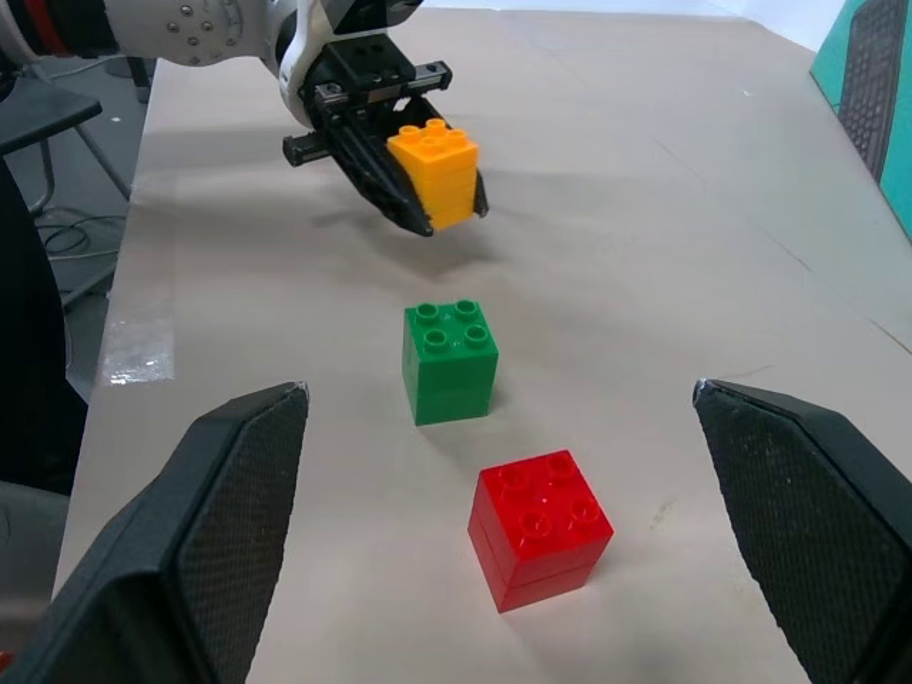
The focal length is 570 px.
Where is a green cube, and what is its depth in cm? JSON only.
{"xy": [451, 352], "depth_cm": 20.4}
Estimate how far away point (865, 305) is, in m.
0.301
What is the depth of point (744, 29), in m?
0.717
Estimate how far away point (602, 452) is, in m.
0.217
